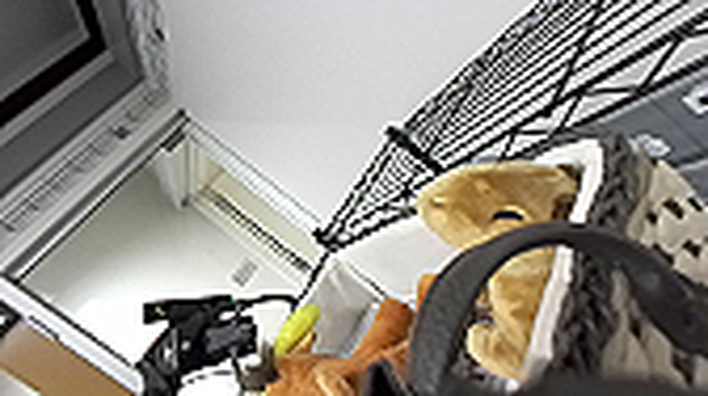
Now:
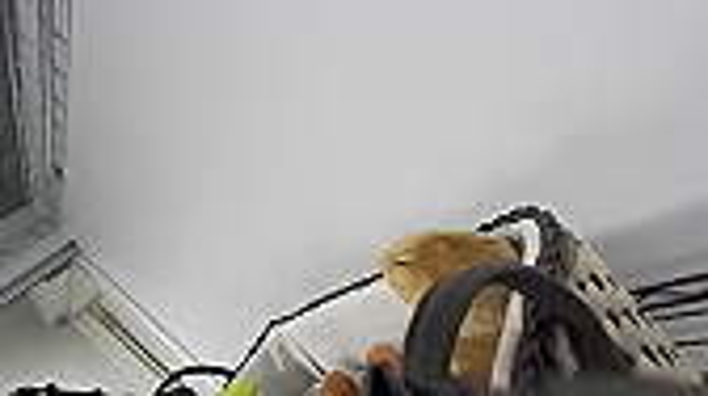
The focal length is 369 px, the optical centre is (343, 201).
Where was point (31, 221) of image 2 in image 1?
[148, 99]
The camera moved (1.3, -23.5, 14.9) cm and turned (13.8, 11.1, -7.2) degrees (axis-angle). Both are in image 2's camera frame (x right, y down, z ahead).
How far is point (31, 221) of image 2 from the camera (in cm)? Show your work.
Same point in image 1: (148, 99)
Lens distortion: small
Without the rotation = (148, 99) rotated by (-13.8, -11.1, 7.2) degrees = (68, 154)
Disparity in y = 154 - 221 = -67 px
Pixels from centre = 154 - 201 = -47 px
Depth = (focal length * move down - pixels from centre * move ahead) / disparity = (369 * (-23.5) - (-47) * 14.9) / (-67) = (-8671.5 - (-700.3)) / (-67) = -7971.2 / (-67) = 119.0 cm
